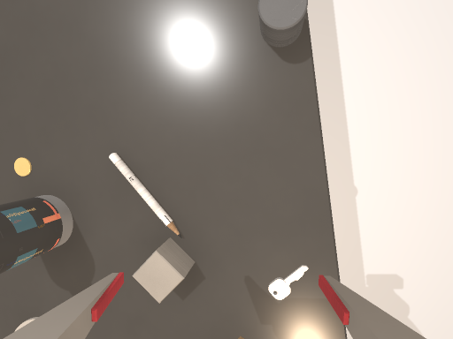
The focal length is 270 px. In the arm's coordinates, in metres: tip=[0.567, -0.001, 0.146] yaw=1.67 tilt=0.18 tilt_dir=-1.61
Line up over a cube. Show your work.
Cube: at (164, 270)
Where the gripper would land: (247, 210)
Offset right in the image ≈ -0.072 m
Offset up in the image ≈ -0.053 m
Image right, in the arm's axes = (cos(yaw), sin(yaw)) = (cos(1.67), sin(1.67)) = (-0.099, 0.995)
Image up, in the arm's axes = (-sin(yaw), cos(yaw)) = (-0.995, -0.099)
Move = offset right · image right + offset up · image up = -0.072 · (-0.099, 0.995) + (-0.053) · (-0.995, -0.099) = (0.060, -0.066) m
Target = tip + move = (0.567, -0.001) + (0.060, -0.066) = (0.627, -0.067) m
Distance to move = √(0.060² + (-0.066)²) = 0.089 m
Lined up to begin with (within 0.02 m)? 0.089 ≥ 0.02, so no
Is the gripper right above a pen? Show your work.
Pen: at (143, 192)
Where the gripper would land: (247, 210)
Offset right in the image ≈ -0.105 m
Offset up in the image ≈ 0.012 m
Image right, in the arm's axes = (cos(yaw), sin(yaw)) = (cos(1.67), sin(1.67)) = (-0.099, 0.995)
Image up, in the arm's axes = (-sin(yaw), cos(yaw)) = (-0.995, -0.099)
Move = offset right · image right + offset up · image up = -0.105 · (-0.099, 0.995) + 0.012 · (-0.995, -0.099) = (-0.002, -0.106) m
Target = tip + move = (0.567, -0.001) + (-0.002, -0.106) = (0.565, -0.107) m
Distance to move = √((-0.002)² + (-0.106)²) = 0.106 m
Lined up (within 0.02 m)? 0.106 ≥ 0.02, so no
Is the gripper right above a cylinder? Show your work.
Cylinder: at (281, 20)
Where the gripper would land: (247, 210)
Offset right in the image ≈ 0.025 m
Offset up in the image ≈ 0.159 m
Image right, in the arm's axes = (cos(yaw), sin(yaw)) = (cos(1.67), sin(1.67)) = (-0.099, 0.995)
Image up, in the arm's axes = (-sin(yaw), cos(yaw)) = (-0.995, -0.099)
Move = offset right · image right + offset up · image up = 0.025 · (-0.099, 0.995) + 0.159 · (-0.995, -0.099) = (-0.161, 0.009) m
Target = tip + move = (0.567, -0.001) + (-0.161, 0.009) = (0.406, 0.008) m
Distance to move = √((-0.161)² + 0.009²) = 0.161 m
Lined up (within 0.02 m)? 0.161 ≥ 0.02, so no
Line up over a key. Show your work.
Key: at (284, 283)
Where the gripper would land: (247, 210)
Offset right in the image ≈ 0.038 m
Offset up in the image ≈ -0.071 m
Image right, in the arm's axes = (cos(yaw), sin(yaw)) = (cos(1.67), sin(1.67)) = (-0.099, 0.995)
Image up, in the arm's axes = (-sin(yaw), cos(yaw)) = (-0.995, -0.099)
Move = offset right · image right + offset up · image up = 0.038 · (-0.099, 0.995) + (-0.071) · (-0.995, -0.099) = (0.067, 0.045) m
Target = tip + move = (0.567, -0.001) + (0.067, 0.045) = (0.634, 0.044) m
Distance to move = √(0.067² + 0.045²) = 0.081 m
Lined up to begin with (within 0.02 m)? 0.081 ≥ 0.02, so no
